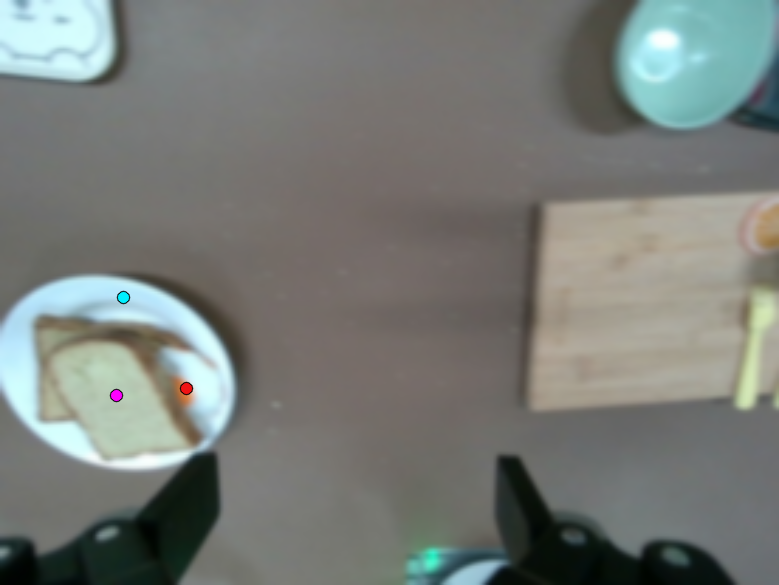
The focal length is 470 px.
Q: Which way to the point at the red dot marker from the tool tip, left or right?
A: Left.
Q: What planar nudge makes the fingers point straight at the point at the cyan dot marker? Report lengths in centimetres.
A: Left by 24.6 cm and up by 2.4 cm.
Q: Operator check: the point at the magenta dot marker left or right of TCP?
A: Left.
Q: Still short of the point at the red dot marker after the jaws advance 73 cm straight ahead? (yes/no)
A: No.
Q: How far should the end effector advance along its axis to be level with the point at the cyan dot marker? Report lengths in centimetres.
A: About 29.4 cm.
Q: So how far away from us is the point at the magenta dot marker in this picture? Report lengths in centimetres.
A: About 45.1 cm.
